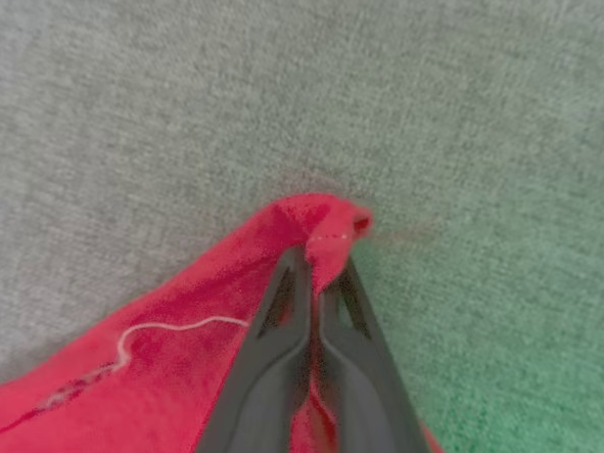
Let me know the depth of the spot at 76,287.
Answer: About 10.4 centimeters from the camera.
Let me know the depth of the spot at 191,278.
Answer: About 10.1 centimeters from the camera.
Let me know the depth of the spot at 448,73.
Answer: About 9.2 centimeters from the camera.
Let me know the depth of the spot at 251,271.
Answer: About 10.1 centimeters from the camera.
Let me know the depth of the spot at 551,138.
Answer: About 9.2 centimeters from the camera.
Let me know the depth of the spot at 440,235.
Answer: About 9.6 centimeters from the camera.
